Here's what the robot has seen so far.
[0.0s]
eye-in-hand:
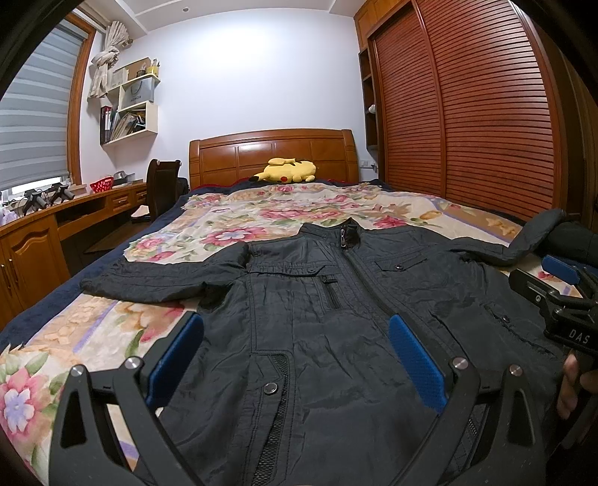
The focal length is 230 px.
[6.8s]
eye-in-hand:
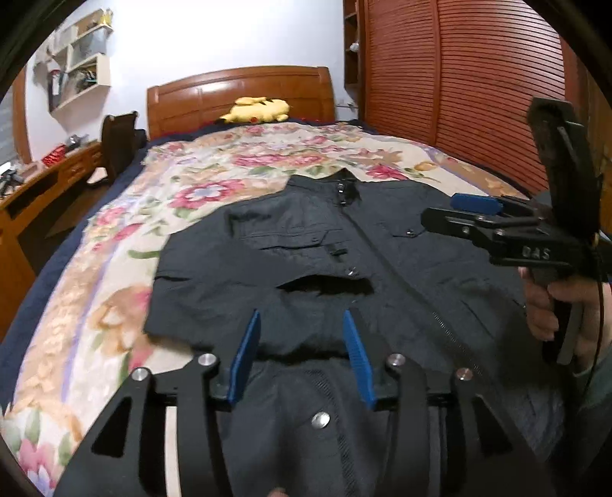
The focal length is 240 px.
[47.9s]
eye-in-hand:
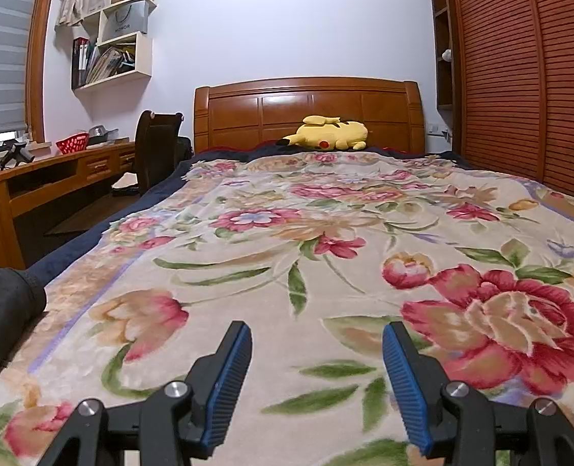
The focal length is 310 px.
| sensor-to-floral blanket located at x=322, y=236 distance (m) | 0.594 |
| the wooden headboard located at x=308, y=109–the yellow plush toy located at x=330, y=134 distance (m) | 0.309 |
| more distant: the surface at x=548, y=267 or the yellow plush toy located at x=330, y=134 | yellow plush toy located at x=330, y=134 |
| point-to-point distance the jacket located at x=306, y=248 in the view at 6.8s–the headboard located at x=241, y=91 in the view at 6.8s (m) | 1.652 |
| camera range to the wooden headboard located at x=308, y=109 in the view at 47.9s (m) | 1.832 |
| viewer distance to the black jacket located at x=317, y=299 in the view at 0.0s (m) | 0.342 |
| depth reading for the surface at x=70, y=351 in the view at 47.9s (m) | 0.283 |
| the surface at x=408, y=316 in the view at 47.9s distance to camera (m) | 0.329 |
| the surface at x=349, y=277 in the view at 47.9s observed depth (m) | 0.436 |
